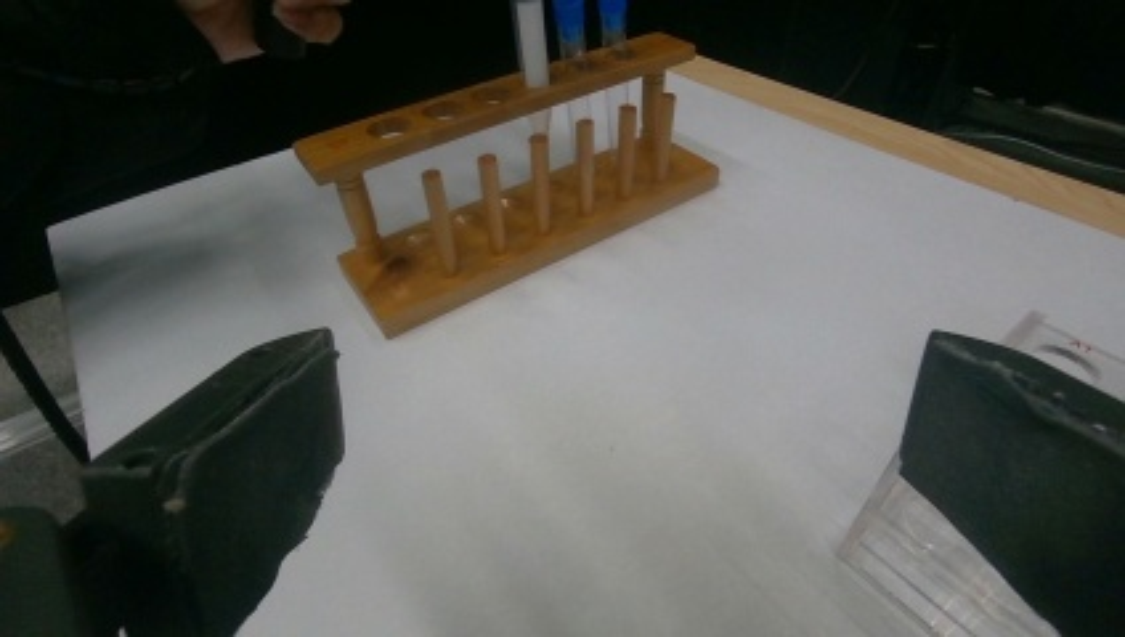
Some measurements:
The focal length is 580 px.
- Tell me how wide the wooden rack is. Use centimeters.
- About 10 cm
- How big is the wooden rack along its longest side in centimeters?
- About 20 cm
